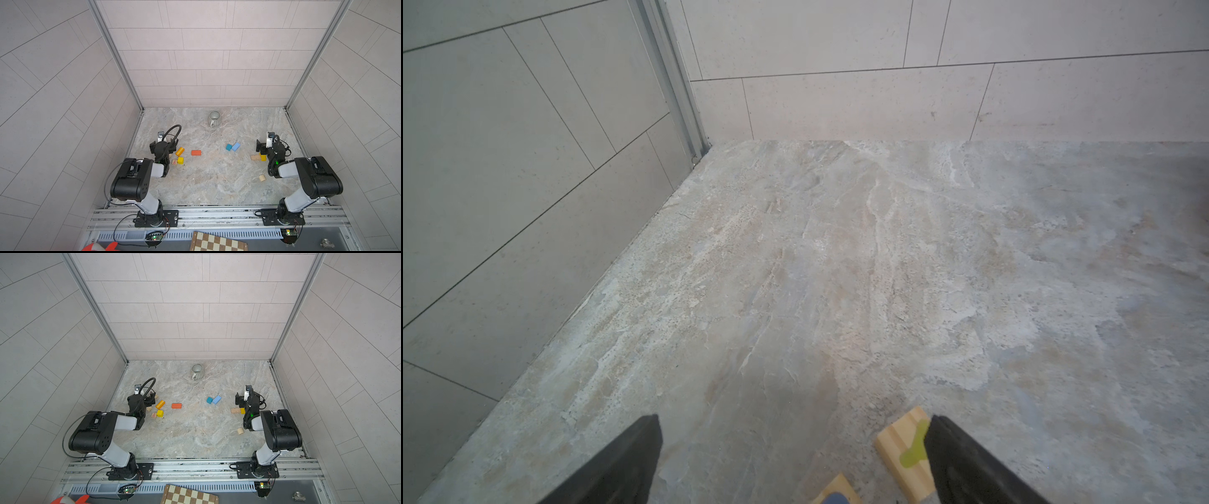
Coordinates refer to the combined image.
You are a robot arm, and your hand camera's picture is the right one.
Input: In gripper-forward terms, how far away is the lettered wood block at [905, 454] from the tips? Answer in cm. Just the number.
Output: 2.6
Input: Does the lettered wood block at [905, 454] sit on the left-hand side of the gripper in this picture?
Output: nope
